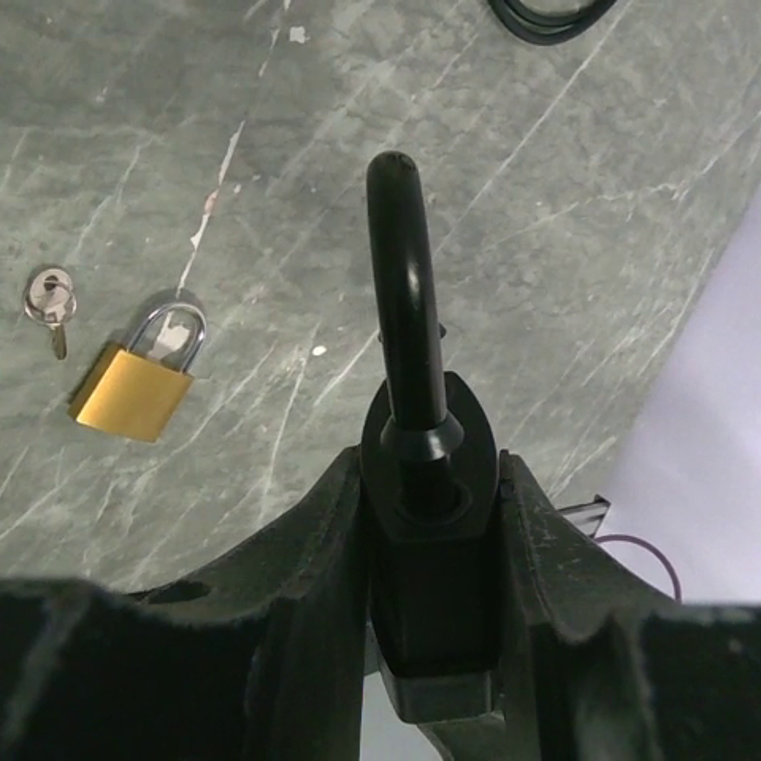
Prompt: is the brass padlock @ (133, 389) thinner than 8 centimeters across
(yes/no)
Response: Yes

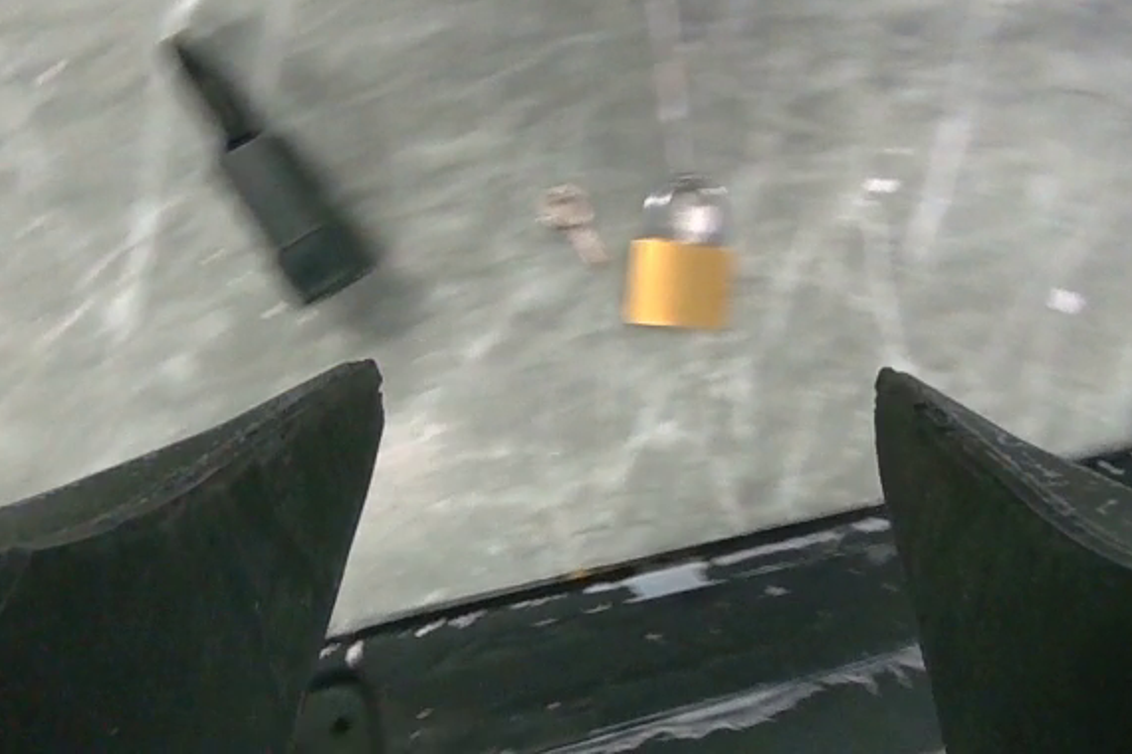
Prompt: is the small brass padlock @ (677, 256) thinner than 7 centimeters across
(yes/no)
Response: Yes

